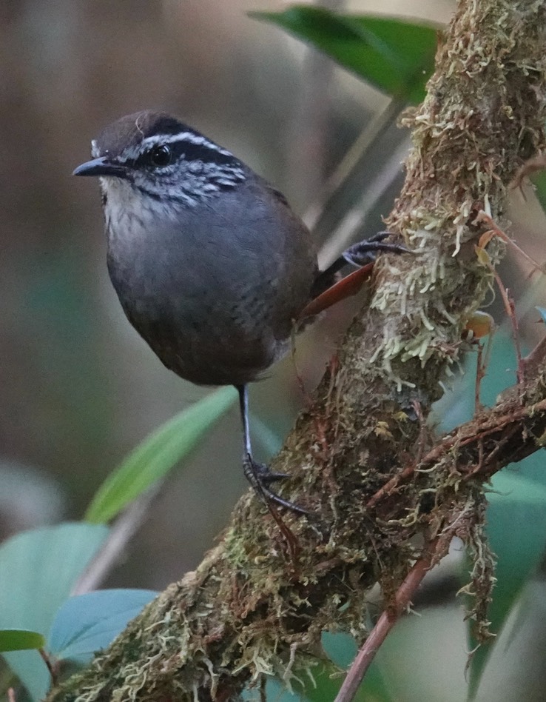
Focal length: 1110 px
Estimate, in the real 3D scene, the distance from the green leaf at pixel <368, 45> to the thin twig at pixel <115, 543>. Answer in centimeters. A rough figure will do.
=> 17 cm
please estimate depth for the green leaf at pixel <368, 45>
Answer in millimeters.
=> 281 mm
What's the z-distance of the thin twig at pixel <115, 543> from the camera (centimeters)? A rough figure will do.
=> 35 cm
